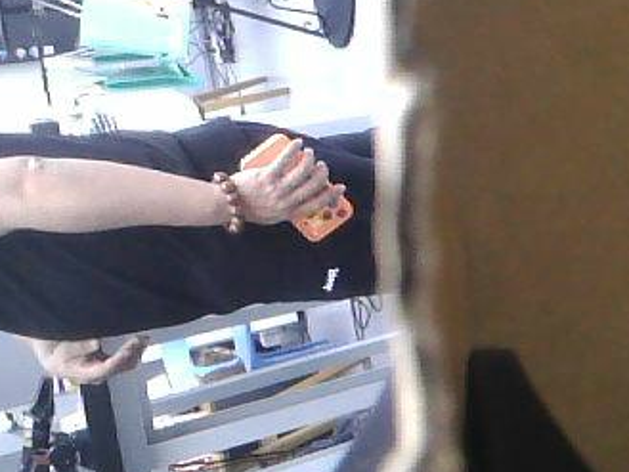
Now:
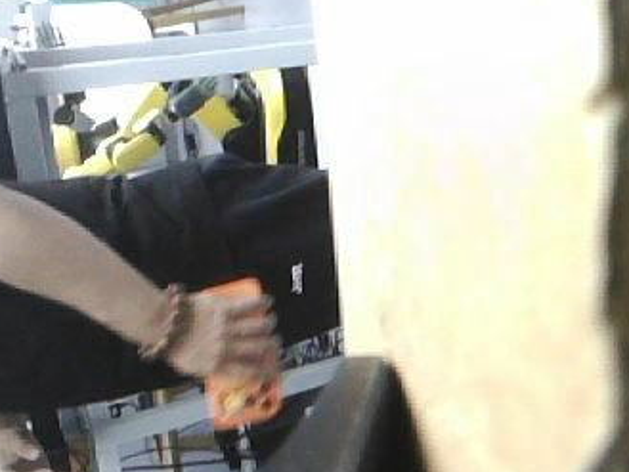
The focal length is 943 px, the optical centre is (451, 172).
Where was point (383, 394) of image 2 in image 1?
on the gripper
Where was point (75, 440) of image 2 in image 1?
out of view
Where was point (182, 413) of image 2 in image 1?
out of view
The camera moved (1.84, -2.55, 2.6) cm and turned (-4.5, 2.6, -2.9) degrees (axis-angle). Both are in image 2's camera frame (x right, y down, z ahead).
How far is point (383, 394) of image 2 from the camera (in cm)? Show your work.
Match in image 1: it moves with the camera, so can't triangulate
Depth ≈ 10.4 cm
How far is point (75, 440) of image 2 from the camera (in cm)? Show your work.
Match in image 1: out of view, so can't triangulate
Depth ≈ 197.5 cm
